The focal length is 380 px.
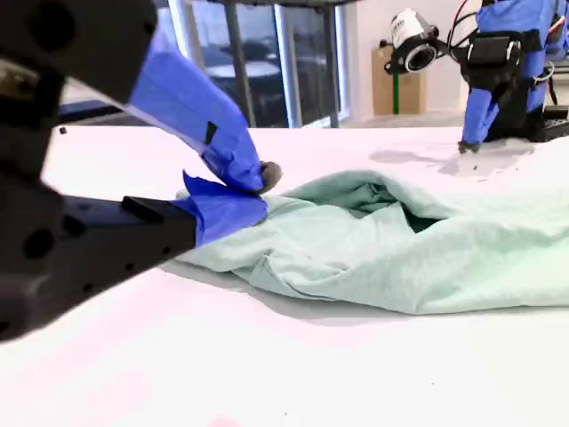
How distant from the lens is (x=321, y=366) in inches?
5.63

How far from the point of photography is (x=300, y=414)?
0.123 m

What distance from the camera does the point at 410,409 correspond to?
122 mm

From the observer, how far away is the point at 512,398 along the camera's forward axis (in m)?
0.123

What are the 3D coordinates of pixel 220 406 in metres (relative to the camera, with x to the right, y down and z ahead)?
(-0.028, 0.073, 0.129)

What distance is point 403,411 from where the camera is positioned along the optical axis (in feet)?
0.397

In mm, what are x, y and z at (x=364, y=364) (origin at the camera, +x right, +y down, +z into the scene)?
(22, 65, 143)

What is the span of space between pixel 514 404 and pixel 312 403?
62mm

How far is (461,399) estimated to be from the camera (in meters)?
0.124

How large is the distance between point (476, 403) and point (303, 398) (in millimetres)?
54

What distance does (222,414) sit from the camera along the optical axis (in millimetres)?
126

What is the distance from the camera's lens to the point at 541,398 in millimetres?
122

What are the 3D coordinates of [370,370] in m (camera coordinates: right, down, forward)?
(0.023, 0.065, 0.139)

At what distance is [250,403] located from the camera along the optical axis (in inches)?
5.07
